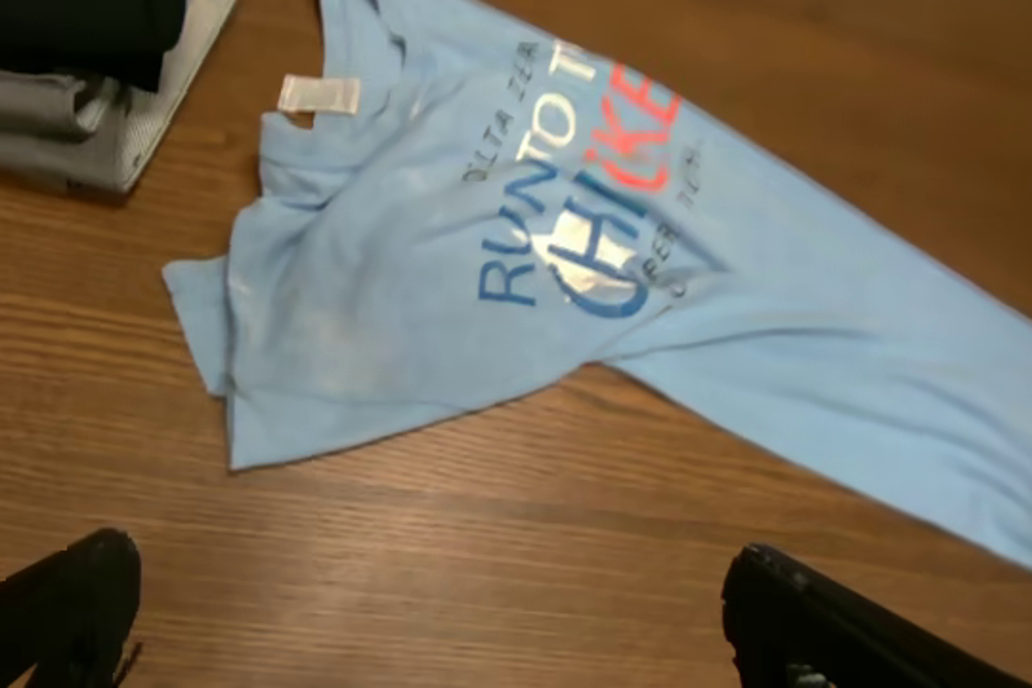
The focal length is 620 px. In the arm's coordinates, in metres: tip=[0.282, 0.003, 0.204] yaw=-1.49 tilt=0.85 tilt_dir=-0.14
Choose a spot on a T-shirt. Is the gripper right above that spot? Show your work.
T-shirt: at (513, 228)
Spot straight below the gripper: (320, 577)
Gap right in the picture ~ 0.096 m
Gap up in the picture ~ 0.192 m
Picture right, in the arm's axes = (cos(yaw), sin(yaw)) = (cos(-1.49), sin(-1.49)) = (0.081, -0.997)
Picture up, in the arm's axes = (-sin(yaw), cos(yaw)) = (0.997, 0.081)
Move = gap right * picture right + gap up * picture up = 0.096 * (0.081, -0.997) + 0.192 * (0.997, 0.081) = (0.199, -0.080) m
Target = tip + move = (0.282, 0.003) + (0.199, -0.080) = (0.481, -0.077) m
Distance to move = sqrt(0.199**2 + (-0.080)**2) = 0.214 m
Lined up (within 0.02 m)? 0.214 >= 0.02, so no
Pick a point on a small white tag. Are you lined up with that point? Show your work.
Small white tag: at (308, 94)
Spot straight below the gripper: (320, 577)
Gap right in the picture ~ -0.028 m
Gap up in the picture ~ 0.277 m
Picture right, in the arm's axes = (cos(yaw), sin(yaw)) = (cos(-1.49), sin(-1.49)) = (0.081, -0.997)
Picture up, in the arm's axes = (-sin(yaw), cos(yaw)) = (0.997, 0.081)
Move = gap right * picture right + gap up * picture up = -0.028 * (0.081, -0.997) + 0.277 * (0.997, 0.081) = (0.274, 0.050) m
Target = tip + move = (0.282, 0.003) + (0.274, 0.050) = (0.556, 0.053) m
Distance to move = sqrt(0.274**2 + 0.050**2) = 0.279 m
Lined up (within 0.02 m)? 0.279 >= 0.02, so no
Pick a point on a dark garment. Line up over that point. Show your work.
Dark garment: at (104, 37)
Spot straight below the gripper: (320, 577)
Gap right in the picture ~ -0.121 m
Gap up in the picture ~ 0.230 m
Picture right, in the arm's axes = (cos(yaw), sin(yaw)) = (cos(-1.49), sin(-1.49)) = (0.081, -0.997)
Picture up, in the arm's axes = (-sin(yaw), cos(yaw)) = (0.997, 0.081)
Move = gap right * picture right + gap up * picture up = -0.121 * (0.081, -0.997) + 0.230 * (0.997, 0.081) = (0.220, 0.139) m
Target = tip + move = (0.282, 0.003) + (0.220, 0.139) = (0.502, 0.142) m
Distance to move = sqrt(0.220**2 + 0.139**2) = 0.260 m
Already lined up (within 0.02 m)? 0.260 >= 0.02, so no
